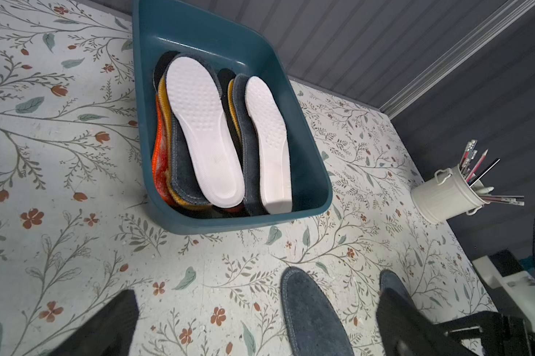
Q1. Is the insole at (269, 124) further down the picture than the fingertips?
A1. no

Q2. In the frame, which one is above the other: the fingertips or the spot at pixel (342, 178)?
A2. the spot at pixel (342, 178)

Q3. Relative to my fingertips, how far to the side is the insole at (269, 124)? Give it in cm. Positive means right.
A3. 2.1

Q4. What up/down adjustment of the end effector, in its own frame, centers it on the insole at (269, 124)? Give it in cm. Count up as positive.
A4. -3.3

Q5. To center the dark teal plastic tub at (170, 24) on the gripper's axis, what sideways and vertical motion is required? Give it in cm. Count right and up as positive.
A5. (-14.2, 9.7)

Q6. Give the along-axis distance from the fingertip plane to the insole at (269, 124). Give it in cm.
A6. 30.0

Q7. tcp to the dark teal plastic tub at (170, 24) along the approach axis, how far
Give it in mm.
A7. 398

